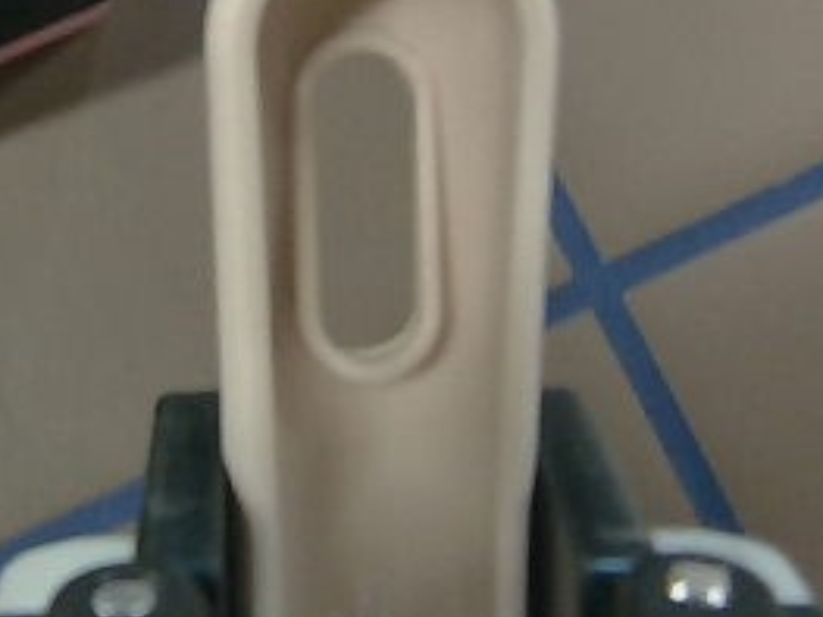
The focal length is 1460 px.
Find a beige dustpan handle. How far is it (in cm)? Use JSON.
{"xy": [380, 461], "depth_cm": 15.6}
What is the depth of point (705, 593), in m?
0.108
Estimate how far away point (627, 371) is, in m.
0.405
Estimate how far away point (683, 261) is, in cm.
41.3
